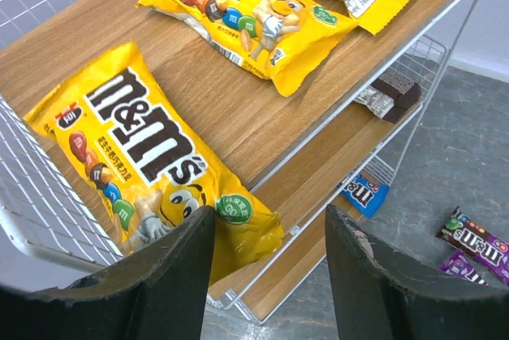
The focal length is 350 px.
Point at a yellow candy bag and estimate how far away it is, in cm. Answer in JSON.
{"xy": [131, 146], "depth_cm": 15.7}
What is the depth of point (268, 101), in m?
0.187
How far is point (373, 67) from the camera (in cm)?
19.2
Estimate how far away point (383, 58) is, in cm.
19.4
